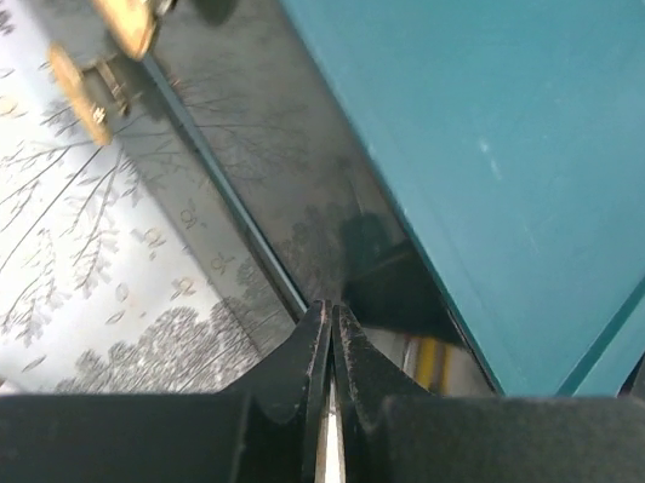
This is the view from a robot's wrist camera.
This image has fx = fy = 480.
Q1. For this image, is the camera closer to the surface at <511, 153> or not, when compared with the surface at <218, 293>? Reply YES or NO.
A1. YES

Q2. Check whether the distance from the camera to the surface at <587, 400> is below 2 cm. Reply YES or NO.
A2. NO

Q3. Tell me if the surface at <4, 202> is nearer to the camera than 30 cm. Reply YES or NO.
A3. YES

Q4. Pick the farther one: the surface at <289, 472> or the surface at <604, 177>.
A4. the surface at <604, 177>

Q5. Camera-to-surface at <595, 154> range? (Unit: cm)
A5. The depth is 17.9 cm.

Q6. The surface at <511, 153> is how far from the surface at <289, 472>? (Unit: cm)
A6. About 13.9 cm.

